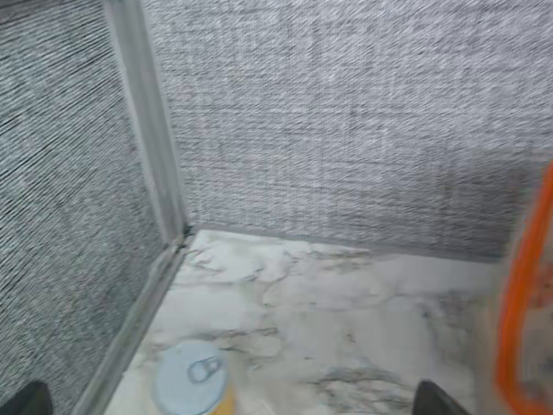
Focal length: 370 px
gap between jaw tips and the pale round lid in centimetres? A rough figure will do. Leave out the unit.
28
